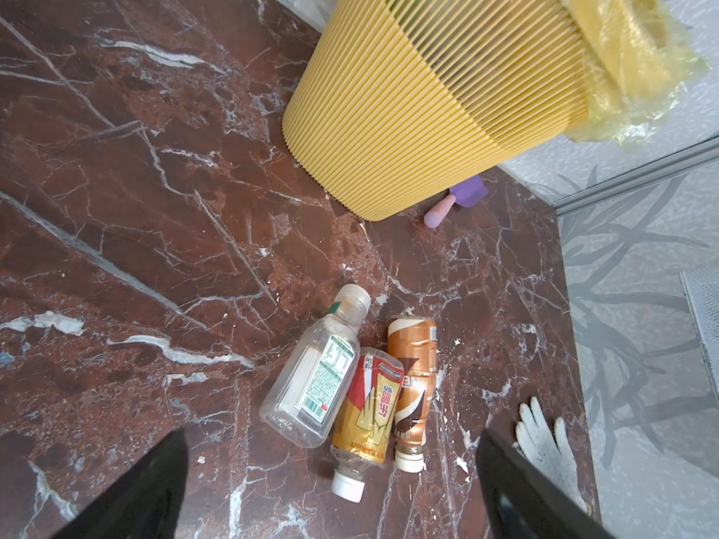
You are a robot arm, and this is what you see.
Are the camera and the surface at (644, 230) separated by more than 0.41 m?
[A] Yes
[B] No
[A]
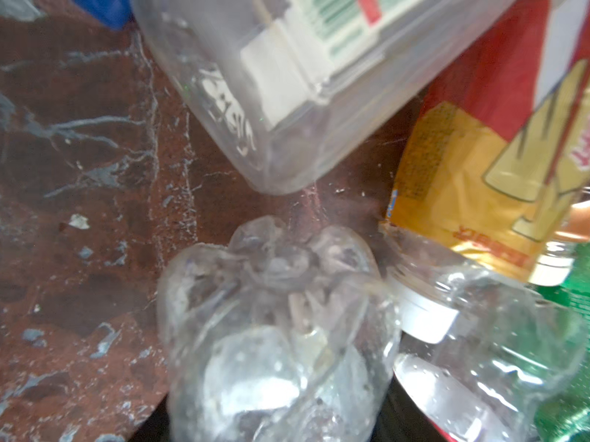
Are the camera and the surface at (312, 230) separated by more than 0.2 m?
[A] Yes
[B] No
[B]
